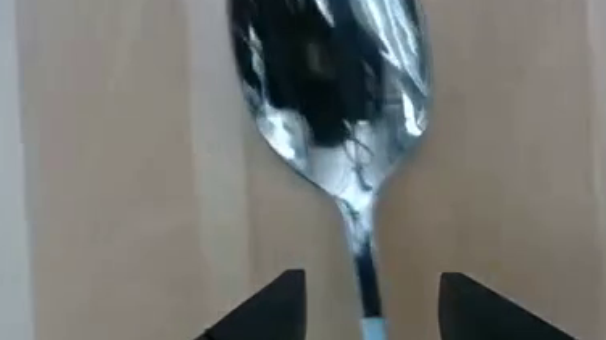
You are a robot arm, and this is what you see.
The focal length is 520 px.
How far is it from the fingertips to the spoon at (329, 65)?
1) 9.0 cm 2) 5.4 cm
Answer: 2)
